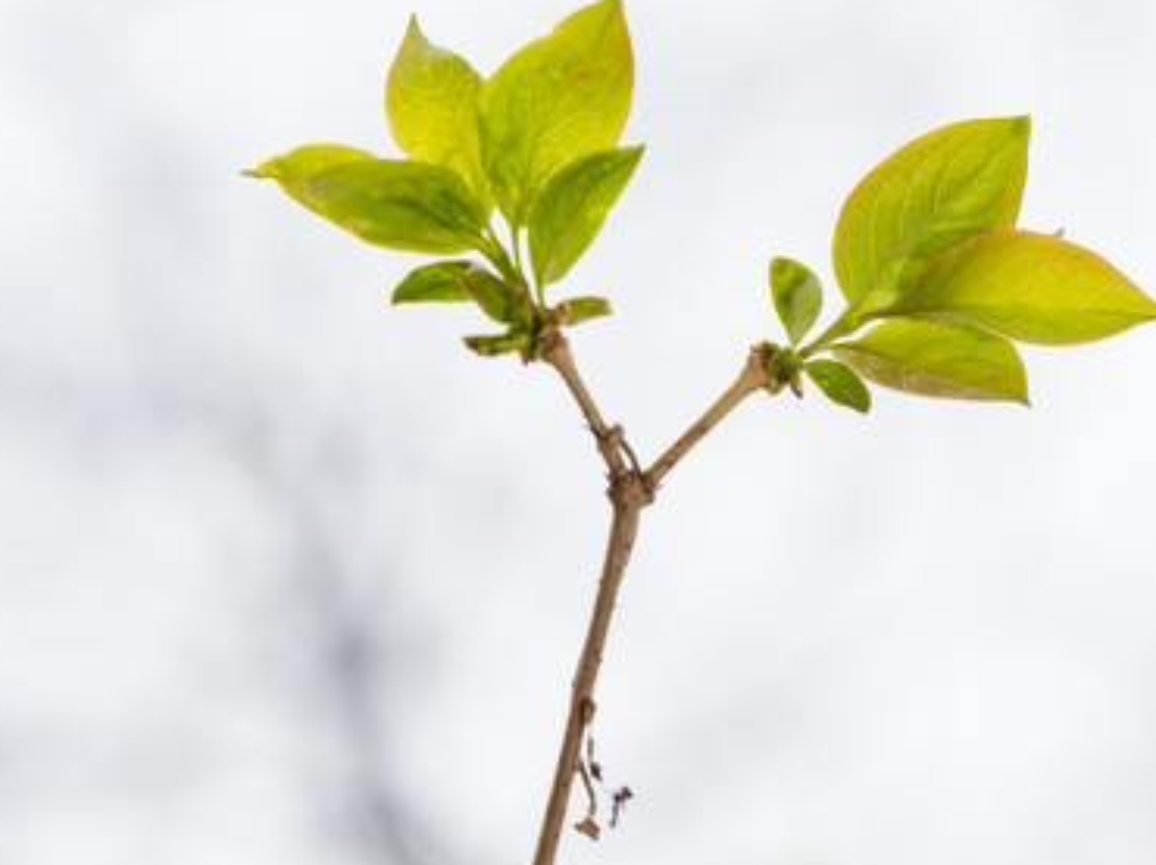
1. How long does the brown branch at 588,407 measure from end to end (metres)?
~0.022 metres
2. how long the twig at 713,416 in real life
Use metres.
~0.021 metres
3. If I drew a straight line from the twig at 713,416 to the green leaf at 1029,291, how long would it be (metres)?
~0.043 metres
